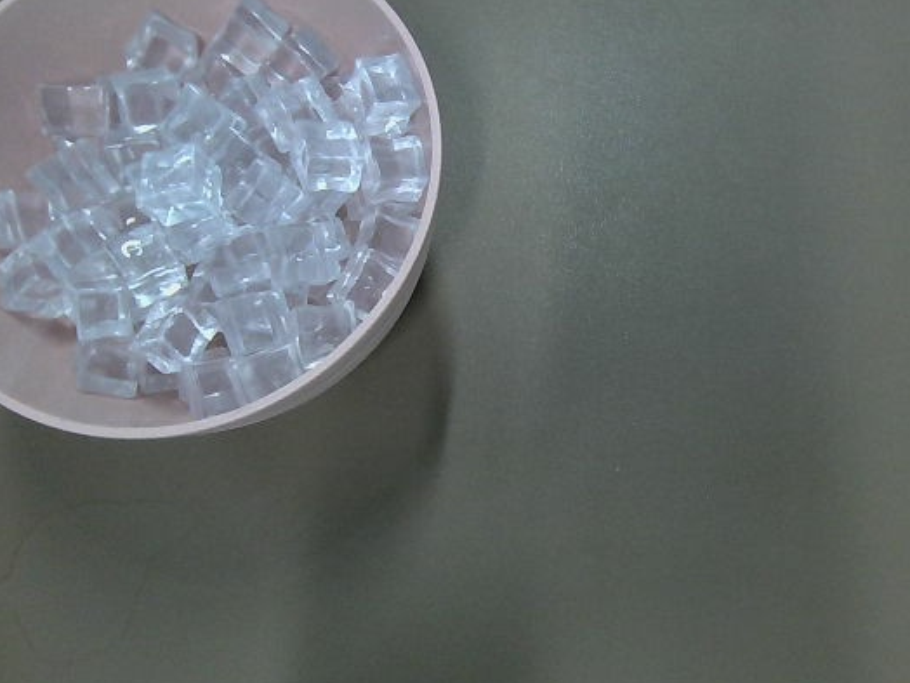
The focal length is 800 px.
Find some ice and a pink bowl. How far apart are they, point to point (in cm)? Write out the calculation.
Ice: pixel (164, 44), depth ≈ 34.1 cm
Pink bowl: pixel (63, 26), depth ≈ 32.5 cm
Difference across the image ≈ 3.4 cm
Depth difference = 34.1 - 32.5 = 1.6 cm
Total distance = sqrt(difference across the image^2 + depth difference^2) = sqrt(3.4^2 + 1.6^2) = 3.8 cm
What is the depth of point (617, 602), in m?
0.34
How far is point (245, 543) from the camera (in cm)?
35.2
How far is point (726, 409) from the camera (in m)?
0.36
